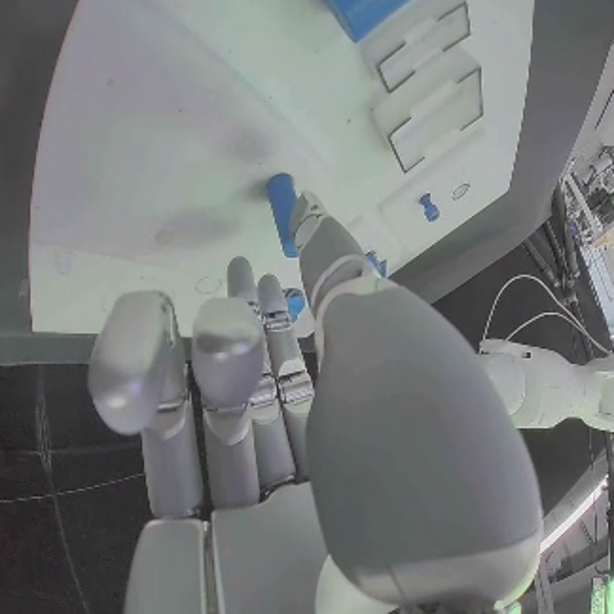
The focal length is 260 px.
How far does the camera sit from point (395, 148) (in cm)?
14.2

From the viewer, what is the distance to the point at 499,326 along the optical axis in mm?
608

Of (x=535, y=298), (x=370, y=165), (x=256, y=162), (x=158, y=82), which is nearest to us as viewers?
(x=158, y=82)

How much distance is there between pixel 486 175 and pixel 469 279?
529 mm

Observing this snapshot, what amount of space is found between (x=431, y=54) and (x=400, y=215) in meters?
0.146

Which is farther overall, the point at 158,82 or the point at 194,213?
the point at 194,213

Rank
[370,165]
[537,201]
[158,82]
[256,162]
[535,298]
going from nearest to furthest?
1. [158,82]
2. [256,162]
3. [370,165]
4. [537,201]
5. [535,298]

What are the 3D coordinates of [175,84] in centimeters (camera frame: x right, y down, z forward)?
(-5.7, -7.4, 8.7)

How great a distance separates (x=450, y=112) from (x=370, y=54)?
6.3cm

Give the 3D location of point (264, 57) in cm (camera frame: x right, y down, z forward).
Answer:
(-2.2, -8.8, 9.5)

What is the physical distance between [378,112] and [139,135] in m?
0.126

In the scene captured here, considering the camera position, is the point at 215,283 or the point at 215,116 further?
the point at 215,283

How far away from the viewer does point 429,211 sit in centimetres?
21.0

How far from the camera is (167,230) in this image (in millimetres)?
146

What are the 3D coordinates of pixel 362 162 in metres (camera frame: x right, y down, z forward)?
(0.037, -0.082, 0.168)

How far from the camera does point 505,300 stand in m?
0.602

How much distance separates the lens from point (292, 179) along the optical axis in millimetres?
151

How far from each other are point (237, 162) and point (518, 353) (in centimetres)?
40.6

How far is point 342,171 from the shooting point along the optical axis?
0.169 meters

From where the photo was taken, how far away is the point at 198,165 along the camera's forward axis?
12.3 centimetres

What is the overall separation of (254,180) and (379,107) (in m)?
0.081

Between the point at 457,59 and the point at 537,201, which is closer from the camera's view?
the point at 457,59

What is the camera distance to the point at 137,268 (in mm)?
171
